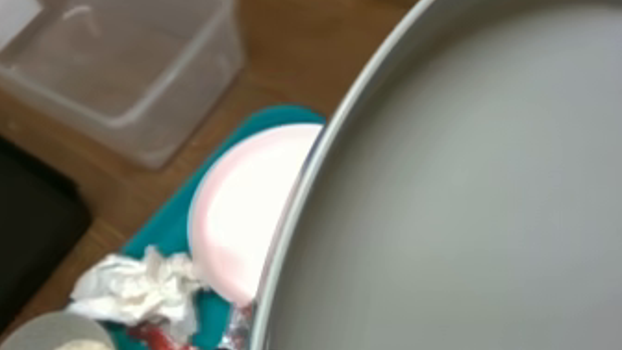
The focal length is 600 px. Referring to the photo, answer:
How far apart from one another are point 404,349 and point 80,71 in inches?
26.29

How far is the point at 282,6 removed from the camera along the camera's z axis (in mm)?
698

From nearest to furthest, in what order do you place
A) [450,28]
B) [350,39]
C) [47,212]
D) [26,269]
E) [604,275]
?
[450,28], [604,275], [26,269], [47,212], [350,39]

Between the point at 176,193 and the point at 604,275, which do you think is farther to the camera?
the point at 176,193

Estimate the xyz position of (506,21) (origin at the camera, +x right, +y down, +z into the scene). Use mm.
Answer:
(42, -33, 134)

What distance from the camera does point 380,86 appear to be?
11.7cm

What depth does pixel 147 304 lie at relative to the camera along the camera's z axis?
1.555ft

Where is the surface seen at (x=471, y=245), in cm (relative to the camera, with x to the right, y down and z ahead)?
(3.4, 1.5, 13.3)

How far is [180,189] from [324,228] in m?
0.466

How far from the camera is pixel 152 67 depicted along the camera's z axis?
67.9 centimetres

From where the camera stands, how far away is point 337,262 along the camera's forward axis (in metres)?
0.116

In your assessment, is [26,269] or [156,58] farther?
[156,58]

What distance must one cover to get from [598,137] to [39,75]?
70.2 cm

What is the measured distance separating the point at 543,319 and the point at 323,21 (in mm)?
572

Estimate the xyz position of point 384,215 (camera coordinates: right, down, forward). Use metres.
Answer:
(0.014, 0.008, 0.123)

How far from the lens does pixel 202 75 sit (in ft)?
1.904

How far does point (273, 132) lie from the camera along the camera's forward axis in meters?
0.568

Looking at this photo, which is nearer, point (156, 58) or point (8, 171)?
point (8, 171)

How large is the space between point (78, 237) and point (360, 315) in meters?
0.505

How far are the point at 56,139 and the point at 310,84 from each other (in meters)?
0.291

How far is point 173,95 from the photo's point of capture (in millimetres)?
552

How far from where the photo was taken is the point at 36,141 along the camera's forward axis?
653 millimetres

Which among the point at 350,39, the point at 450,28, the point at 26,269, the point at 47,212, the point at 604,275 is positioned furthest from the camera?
the point at 350,39
